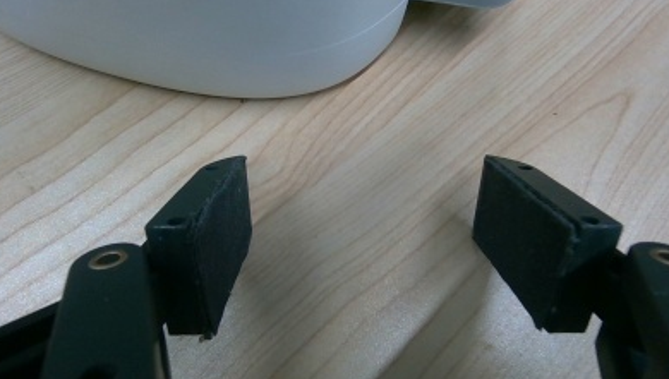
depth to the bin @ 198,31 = 10.5 centimeters
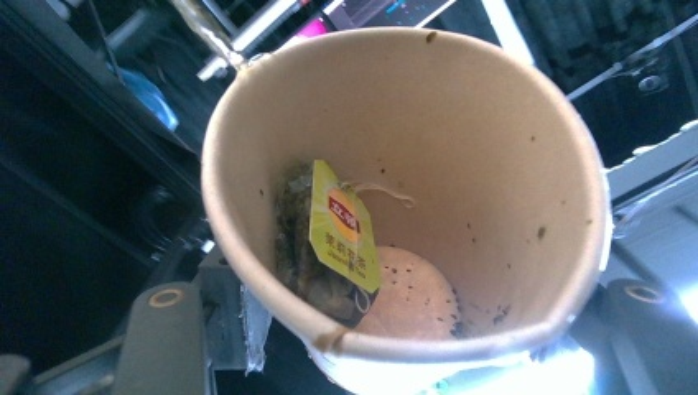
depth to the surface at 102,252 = 97.4 centimeters
